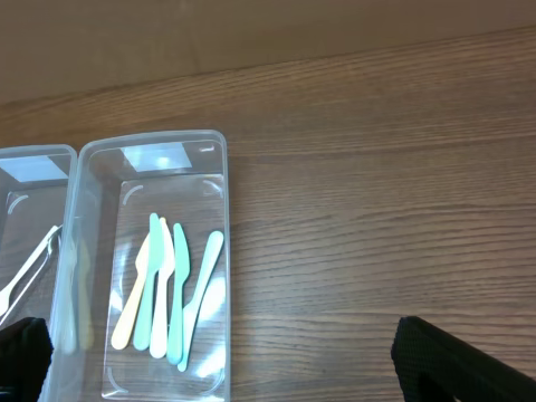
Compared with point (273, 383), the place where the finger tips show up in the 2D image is higher.
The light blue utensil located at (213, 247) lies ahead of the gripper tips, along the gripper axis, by 33 cm.
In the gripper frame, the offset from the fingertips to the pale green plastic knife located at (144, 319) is 9 cm to the left, 26 cm down and 28 cm forward.
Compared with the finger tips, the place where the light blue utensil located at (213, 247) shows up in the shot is higher.
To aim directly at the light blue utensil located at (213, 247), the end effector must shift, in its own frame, down.
